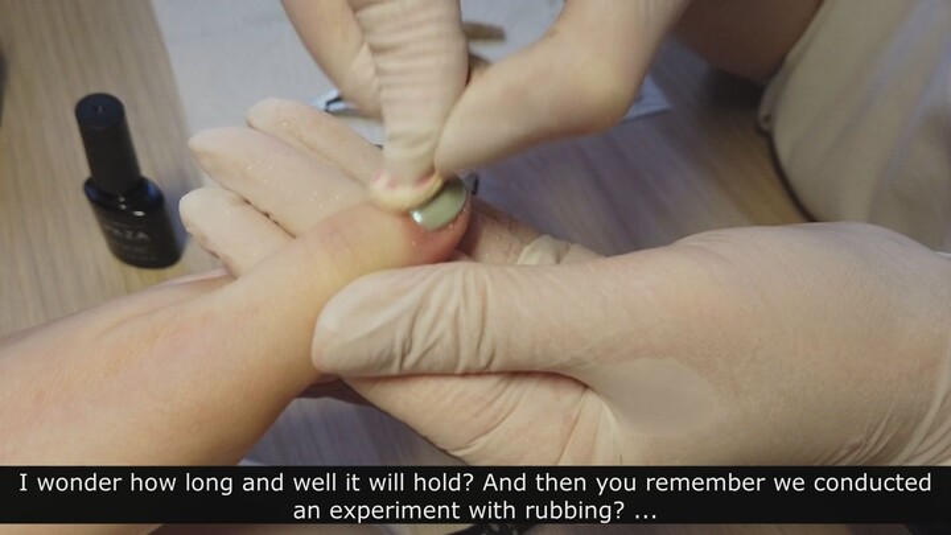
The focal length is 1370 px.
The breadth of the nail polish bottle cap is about 17mm.
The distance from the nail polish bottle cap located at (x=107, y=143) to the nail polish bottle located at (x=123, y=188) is 27mm.
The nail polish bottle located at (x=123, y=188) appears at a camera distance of 515mm.
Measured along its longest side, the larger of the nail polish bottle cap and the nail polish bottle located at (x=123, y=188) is the nail polish bottle.
